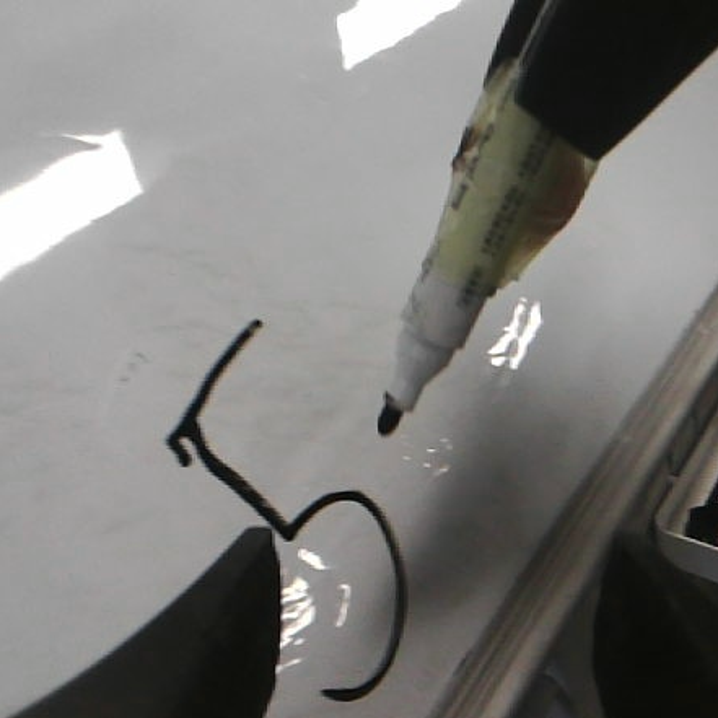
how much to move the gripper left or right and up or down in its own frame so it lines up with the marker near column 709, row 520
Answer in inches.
6 in right; 7 in down
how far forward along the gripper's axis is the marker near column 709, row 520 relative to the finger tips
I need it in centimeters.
29 cm
